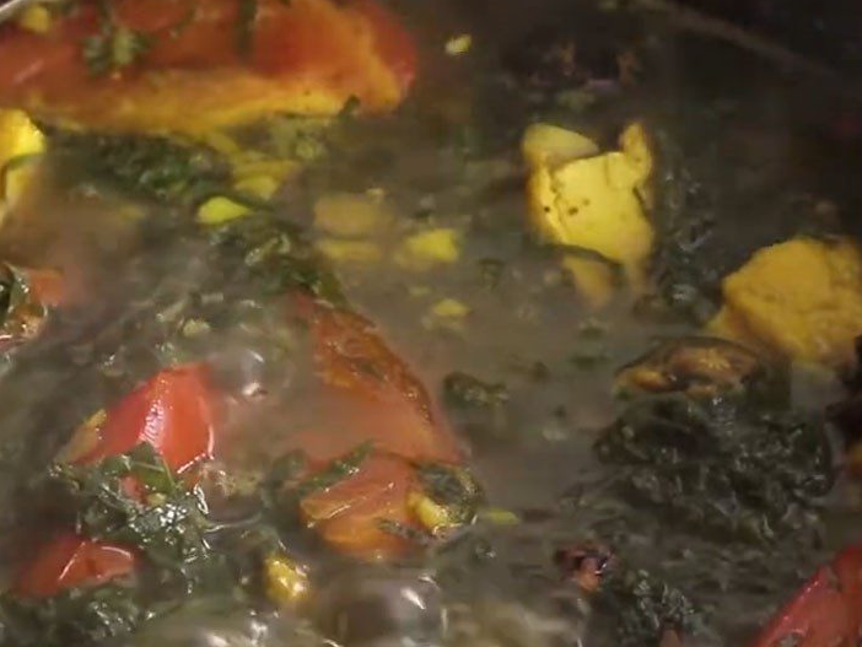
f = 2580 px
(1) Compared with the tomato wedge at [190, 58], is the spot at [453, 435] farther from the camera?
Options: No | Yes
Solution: No
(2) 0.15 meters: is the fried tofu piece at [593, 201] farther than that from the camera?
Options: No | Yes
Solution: Yes
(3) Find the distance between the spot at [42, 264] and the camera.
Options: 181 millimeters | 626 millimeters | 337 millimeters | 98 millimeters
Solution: 337 millimeters
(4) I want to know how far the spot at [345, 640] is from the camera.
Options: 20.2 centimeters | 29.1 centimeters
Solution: 29.1 centimeters
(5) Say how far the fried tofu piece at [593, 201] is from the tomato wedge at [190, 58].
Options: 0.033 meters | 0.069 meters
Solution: 0.069 meters
